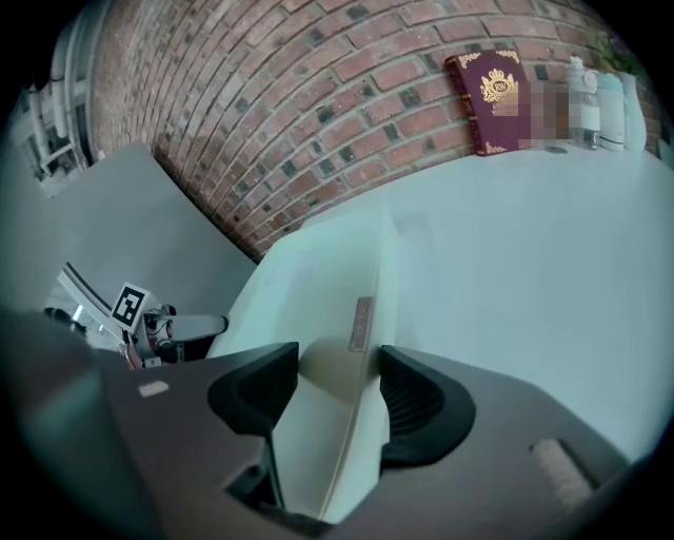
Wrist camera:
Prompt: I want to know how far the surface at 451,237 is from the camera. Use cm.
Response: 19.9

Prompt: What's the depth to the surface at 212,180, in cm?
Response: 46.8

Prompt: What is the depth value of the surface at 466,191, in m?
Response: 0.223

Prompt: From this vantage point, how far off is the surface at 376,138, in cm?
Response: 30.8

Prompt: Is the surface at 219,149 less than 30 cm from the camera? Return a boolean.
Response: false

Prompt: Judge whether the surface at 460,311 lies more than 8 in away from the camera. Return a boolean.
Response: false

